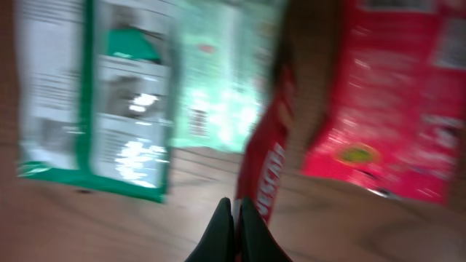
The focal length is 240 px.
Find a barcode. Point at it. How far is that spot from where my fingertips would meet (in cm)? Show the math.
Where the fingertips would meet: pixel (230, 216), depth ≈ 9.5 cm
Barcode: pixel (450, 59), depth ≈ 15.5 cm
Forward = object depth − fingertip depth = 15.5 − 9.5 = 6.0 cm
Right of the fingertips ≈ 14.5 cm
Down from the fingertips ≈ -8.2 cm
Distance = √(forward² + right² + down²) = √(6.0² + 14.5² + (-8.2)²) = 17.7 cm
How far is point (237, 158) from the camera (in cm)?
21.6
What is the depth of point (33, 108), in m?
0.21
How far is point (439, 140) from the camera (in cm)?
16.9
